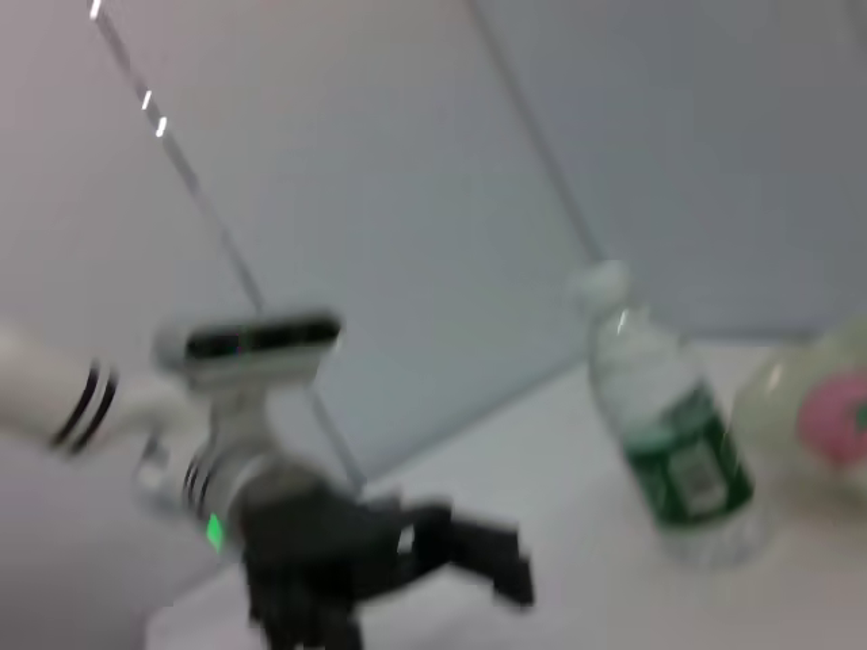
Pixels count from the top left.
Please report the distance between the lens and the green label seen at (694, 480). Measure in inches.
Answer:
Estimated at 16.8 in.
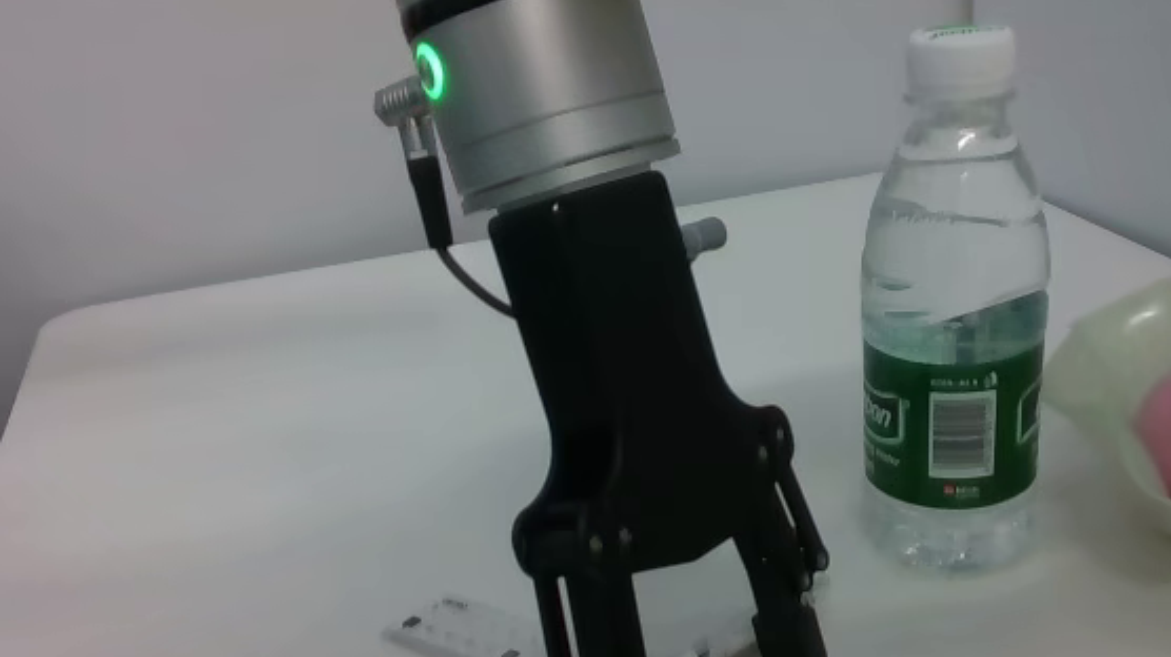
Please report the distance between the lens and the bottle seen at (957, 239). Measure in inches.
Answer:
Estimated at 15.3 in.
